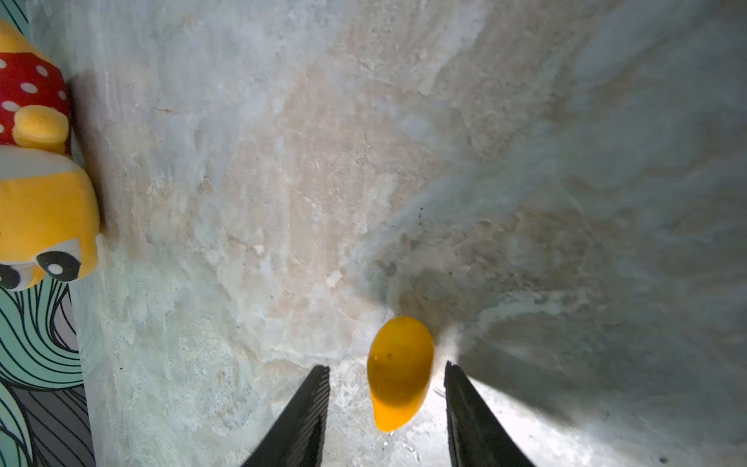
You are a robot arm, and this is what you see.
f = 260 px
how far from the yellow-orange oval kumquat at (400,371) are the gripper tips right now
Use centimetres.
About 1.0 cm.

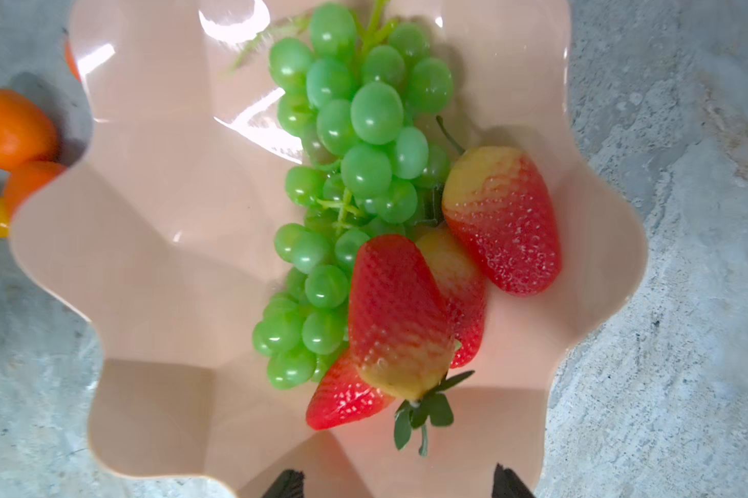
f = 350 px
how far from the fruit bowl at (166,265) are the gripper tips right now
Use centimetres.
About 16.4 cm.

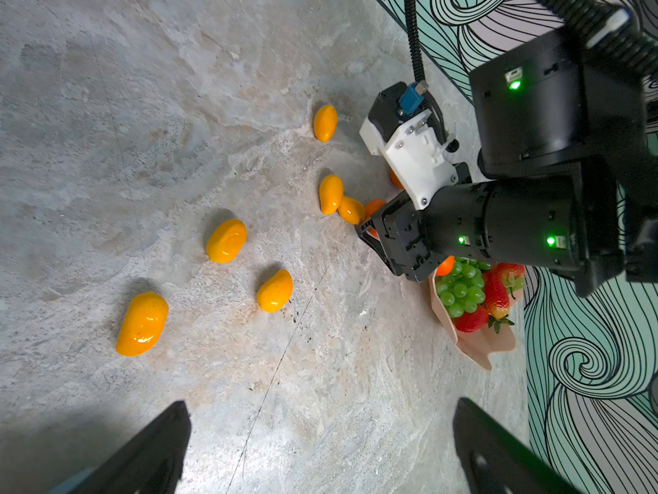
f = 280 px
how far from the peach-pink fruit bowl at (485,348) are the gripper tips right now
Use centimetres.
About 39.4 cm.

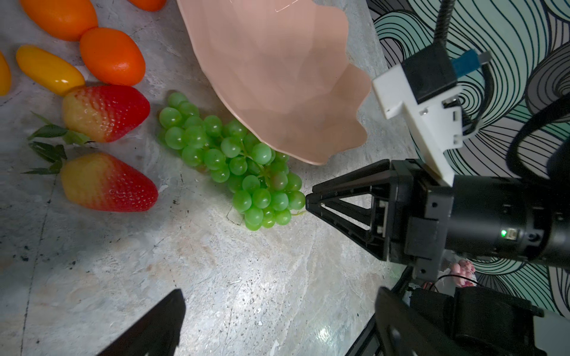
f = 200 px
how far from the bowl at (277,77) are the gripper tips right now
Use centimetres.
About 26.2 cm.

